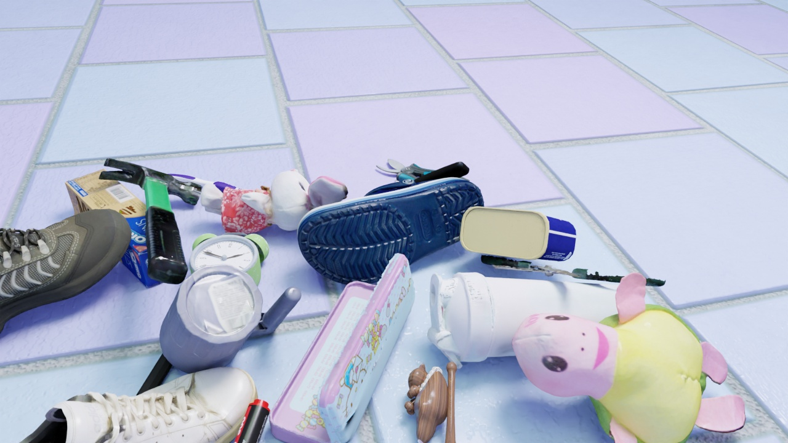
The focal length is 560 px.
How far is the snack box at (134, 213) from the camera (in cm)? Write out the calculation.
Opposite edges: (65, 183), (159, 282)
True span parallel to the image plane ≈ 17.6 cm
Apparent span = √((159 - 65)² + (282 - 183)²) = 137 px
Distance = focal length · true span / apparent span = 560 · 17.6 / 137 = 71.9 cm
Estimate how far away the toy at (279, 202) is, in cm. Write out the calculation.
Opposite edges: (201, 204), (347, 191)
True span parallel to the image plane ≈ 19.6 cm
Apparent span = √((347 - 201)² + (204 - 191)²) = 147 px
Distance = focal length · true span / apparent span = 560 · 19.6 / 147 = 74.7 cm
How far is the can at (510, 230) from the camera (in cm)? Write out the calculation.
Opposite edges: (460, 228), (576, 240)
True span parallel to the image plane ≈ 14.5 cm
Apparent span = √((576 - 460)² + (240 - 228)²) = 117 px
Distance = focal length · true span / apparent span = 560 · 14.5 / 117 = 69.4 cm
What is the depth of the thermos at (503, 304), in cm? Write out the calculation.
Opposite edges: (430, 311), (617, 311)
True span parallel to the image plane ≈ 20.3 cm
Apparent span = 617 - 430 = 187 px
Distance = focal length · true span / apparent span = 560 · 20.3 / 187 = 60.8 cm
